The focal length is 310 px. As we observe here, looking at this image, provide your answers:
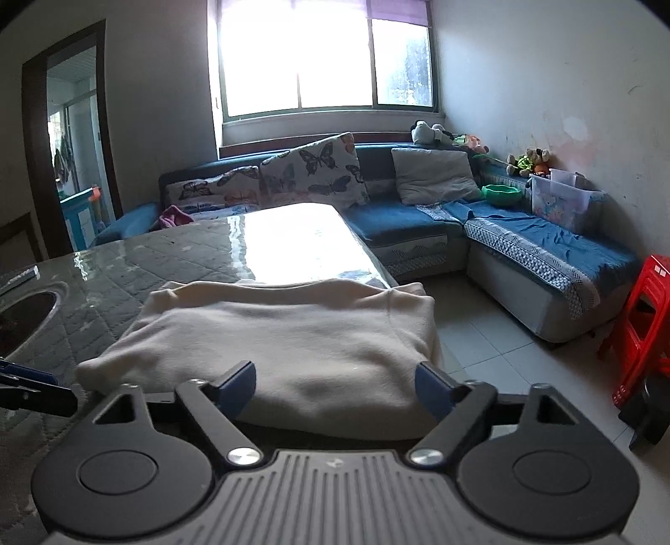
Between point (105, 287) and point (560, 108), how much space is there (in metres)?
2.29

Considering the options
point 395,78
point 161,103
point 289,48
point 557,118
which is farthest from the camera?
point 395,78

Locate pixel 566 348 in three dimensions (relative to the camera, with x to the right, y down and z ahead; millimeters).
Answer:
(1029, 255, 1083)

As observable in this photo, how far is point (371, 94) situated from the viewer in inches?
97.97

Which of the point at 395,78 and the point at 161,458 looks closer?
the point at 161,458

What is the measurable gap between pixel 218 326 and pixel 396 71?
313.4 centimetres

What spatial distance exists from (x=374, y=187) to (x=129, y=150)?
1.73 metres

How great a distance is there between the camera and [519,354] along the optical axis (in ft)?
3.62

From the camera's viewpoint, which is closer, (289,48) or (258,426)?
(258,426)

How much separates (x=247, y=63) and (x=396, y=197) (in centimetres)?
181.7

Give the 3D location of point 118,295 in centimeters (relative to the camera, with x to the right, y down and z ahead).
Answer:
(-29.3, 0.6, 34.8)

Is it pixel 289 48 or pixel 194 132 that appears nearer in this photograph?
pixel 194 132

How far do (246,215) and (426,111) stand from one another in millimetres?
2760

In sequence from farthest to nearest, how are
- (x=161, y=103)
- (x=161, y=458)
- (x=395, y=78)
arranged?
(x=395, y=78) > (x=161, y=103) > (x=161, y=458)

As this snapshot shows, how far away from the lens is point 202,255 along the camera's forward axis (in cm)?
43.7

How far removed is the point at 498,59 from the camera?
5.323 feet

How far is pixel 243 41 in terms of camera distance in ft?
6.59

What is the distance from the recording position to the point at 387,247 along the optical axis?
4.907 feet

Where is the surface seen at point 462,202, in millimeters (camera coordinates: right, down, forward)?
(797, -551, 1777)

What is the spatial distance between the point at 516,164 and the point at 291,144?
1.67 metres

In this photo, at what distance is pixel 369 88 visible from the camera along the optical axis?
2464 mm

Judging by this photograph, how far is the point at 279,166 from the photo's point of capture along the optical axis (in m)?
1.76

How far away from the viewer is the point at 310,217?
56.3 cm
